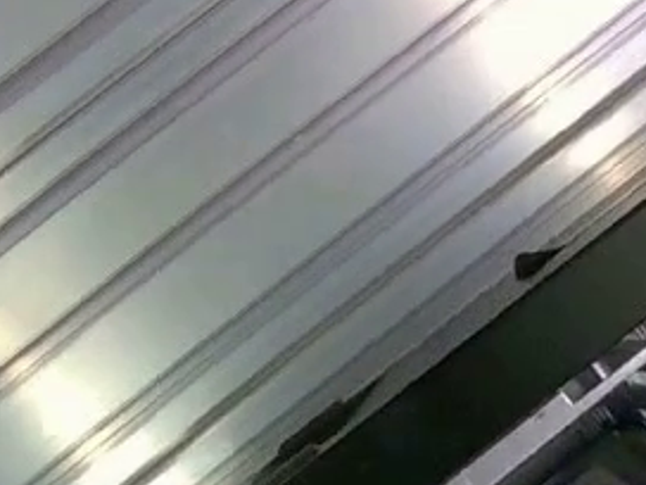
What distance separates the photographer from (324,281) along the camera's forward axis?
0.361 meters

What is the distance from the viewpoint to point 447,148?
0.363m

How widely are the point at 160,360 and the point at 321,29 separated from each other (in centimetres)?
13.8

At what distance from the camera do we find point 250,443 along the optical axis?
35.6cm

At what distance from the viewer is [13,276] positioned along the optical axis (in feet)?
1.204

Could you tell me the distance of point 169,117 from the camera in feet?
1.213

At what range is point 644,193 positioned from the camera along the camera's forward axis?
0.616ft

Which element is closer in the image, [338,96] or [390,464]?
[390,464]

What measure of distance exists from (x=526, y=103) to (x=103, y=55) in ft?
0.519

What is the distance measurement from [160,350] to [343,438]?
7.57 inches

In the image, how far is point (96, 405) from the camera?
0.361 metres

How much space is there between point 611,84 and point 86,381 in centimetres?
22.9

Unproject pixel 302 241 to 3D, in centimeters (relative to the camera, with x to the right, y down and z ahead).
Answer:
(-0.7, 0.0, 36.3)

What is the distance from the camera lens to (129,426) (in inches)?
14.15

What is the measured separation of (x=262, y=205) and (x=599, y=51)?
14.2cm

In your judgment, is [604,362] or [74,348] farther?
[74,348]

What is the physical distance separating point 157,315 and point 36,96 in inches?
3.59

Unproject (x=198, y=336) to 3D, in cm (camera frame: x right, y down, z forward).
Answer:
(-4.6, 3.6, 36.1)

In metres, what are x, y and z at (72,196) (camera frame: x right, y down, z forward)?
(-0.091, -0.016, 0.369)

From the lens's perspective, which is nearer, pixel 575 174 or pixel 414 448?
pixel 414 448

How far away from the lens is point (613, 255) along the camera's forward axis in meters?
0.180
